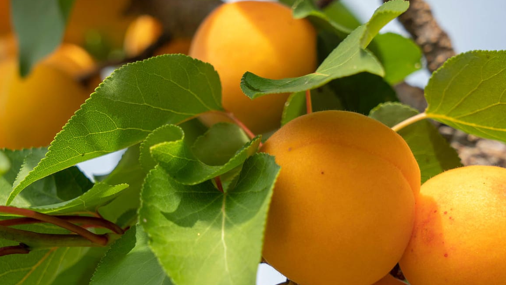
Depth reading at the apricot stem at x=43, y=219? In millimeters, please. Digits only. 261
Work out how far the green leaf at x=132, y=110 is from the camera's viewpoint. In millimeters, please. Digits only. 258
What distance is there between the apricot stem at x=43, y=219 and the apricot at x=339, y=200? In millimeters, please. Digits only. 85
